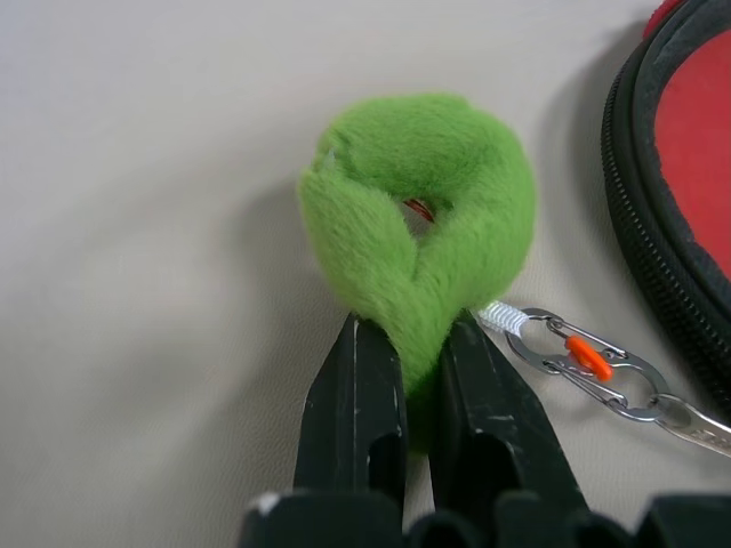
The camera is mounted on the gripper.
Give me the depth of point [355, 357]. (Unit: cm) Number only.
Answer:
7.0
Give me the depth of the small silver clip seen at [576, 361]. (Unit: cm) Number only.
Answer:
9.8
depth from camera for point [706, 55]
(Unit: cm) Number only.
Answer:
13.9
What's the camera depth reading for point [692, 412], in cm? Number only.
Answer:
9.1
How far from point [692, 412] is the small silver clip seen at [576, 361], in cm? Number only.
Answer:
2.4
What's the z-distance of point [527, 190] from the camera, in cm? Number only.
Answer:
8.7
